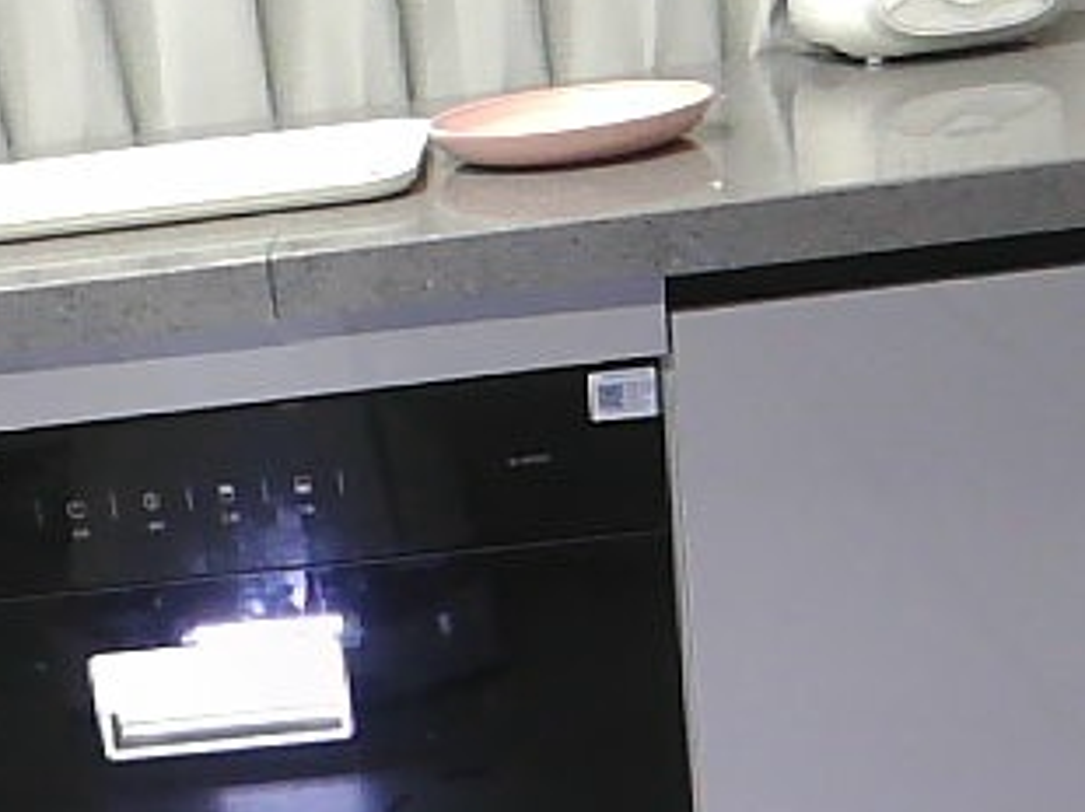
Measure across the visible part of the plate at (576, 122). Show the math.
True size: about 19.1 cm
Endpoints: (432, 139), (703, 109)
Size in the image = sqrt((703 - 432)^2 + (139 - 109)^2) = 273 px
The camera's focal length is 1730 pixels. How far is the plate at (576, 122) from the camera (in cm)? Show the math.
Distance from the camera = focal length * true size / size in the image = 1730 * 19.1 / 273 = 121.0 cm
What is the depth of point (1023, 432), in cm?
104.7
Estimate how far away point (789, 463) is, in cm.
105.4
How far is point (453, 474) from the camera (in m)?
1.063
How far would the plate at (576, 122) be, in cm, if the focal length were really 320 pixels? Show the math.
Distance from the camera = focal length * true size / size in the image = 320 * 19.1 / 273 = 22.4 cm
